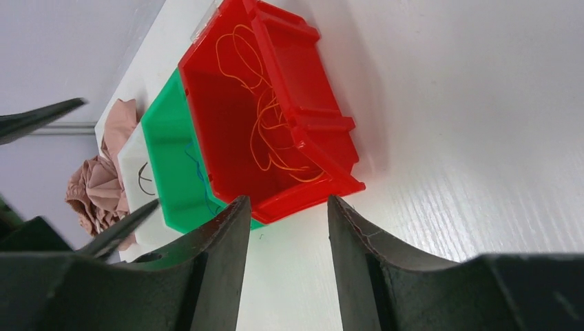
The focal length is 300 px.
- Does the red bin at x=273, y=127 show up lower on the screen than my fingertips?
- No.
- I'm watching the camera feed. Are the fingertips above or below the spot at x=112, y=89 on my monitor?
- In the image, the fingertips are below the spot at x=112, y=89.
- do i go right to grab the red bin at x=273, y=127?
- No
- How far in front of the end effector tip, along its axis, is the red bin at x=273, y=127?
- The red bin at x=273, y=127: 5.6 in.
